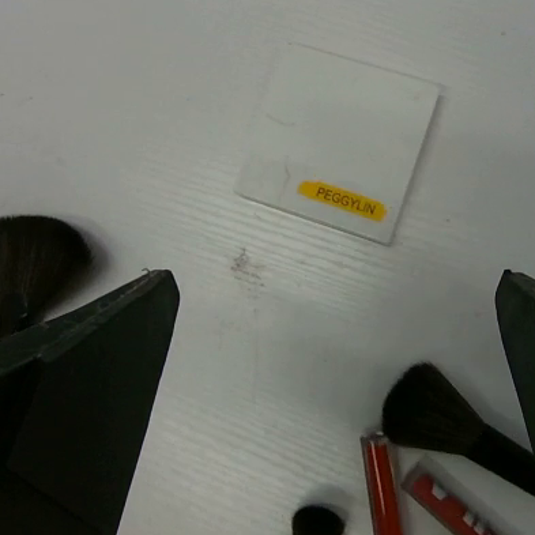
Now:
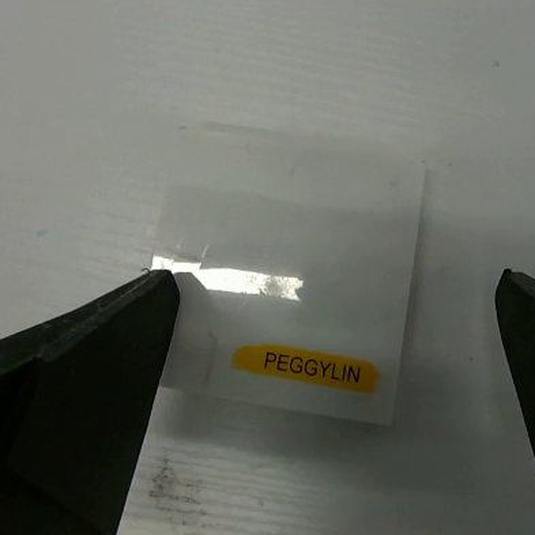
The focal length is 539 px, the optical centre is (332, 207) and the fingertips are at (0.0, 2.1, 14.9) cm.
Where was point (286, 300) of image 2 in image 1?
[336, 157]
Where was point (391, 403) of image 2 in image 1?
[390, 230]
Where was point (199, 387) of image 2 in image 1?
[274, 201]
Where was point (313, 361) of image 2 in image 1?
[347, 197]
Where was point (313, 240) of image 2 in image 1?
[359, 125]
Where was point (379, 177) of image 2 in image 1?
[407, 92]
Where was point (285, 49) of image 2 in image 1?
[361, 5]
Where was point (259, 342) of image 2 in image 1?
[315, 180]
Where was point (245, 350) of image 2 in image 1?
[306, 183]
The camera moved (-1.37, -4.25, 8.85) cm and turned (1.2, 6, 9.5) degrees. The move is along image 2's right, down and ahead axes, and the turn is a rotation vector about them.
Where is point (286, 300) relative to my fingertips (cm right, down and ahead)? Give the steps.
Match in image 1: (336, 157)
Lens distortion: small
With the camera's turn undone = (336, 157) rotated by (-1.2, -6, -9.5) degrees = (272, 173)
Parallax in y = 173 - 300 = -127 px
Pixels from centre = 173 - 207 = -34 px
Depth = (focal length * move down - pixels from centre * move ahead) / parallax = (539 * (-4.25) - (-34) * 8.85) / (-127) = (-2290.75 - (-300.9)) / (-127) = -1989.85 / (-127) = 15.7 cm
Right of the camera = (x - centre x) * depth / focal length = (286 - 332) * 15.7 / 539 = -1.3 cm
Down from the camera = (y - centre y) * depth / focal length = (300 - 207) * 15.7 / 539 = 2.7 cm
Offset = (right, down, depth) - fingertips = (-1.3, 2.7, 15.7) - (0.0, 2.1, 14.9) = (-1.3, 0.6, 0.8) cm
Would closing now pinch that exact spot? yes
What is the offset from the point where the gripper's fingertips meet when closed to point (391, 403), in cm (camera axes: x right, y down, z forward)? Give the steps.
Match in image 1: (390, 230)
Lens distortion: small
With the camera's turn undone = (390, 230) rotated by (-1.2, -6, -9.5) degrees = (338, 236)
Parallax in y = 236 - 403 = -167 px
Pixels from centre = 236 - 207 = 29 px
Depth = (focal length * move down - pixels from centre * move ahead) / parallax = (539 * (-4.25) - 29 * 8.85) / (-167) = (-2290.75 - 256.65) / (-167) = -2547.4 / (-167) = 15.3 cm
Right of the camera = (x - centre x) * depth / focal length = (391 - 332) * 15.3 / 539 = 1.7 cm
Down from the camera = (y - centre y) * depth / focal length = (403 - 207) * 15.3 / 539 = 5.6 cm
Offset = (right, down, depth) - fingertips = (1.7, 5.6, 15.3) - (0.0, 2.1, 14.9) = (1.7, 3.5, 0.4) cm
Would closing now pinch that exact spot? no
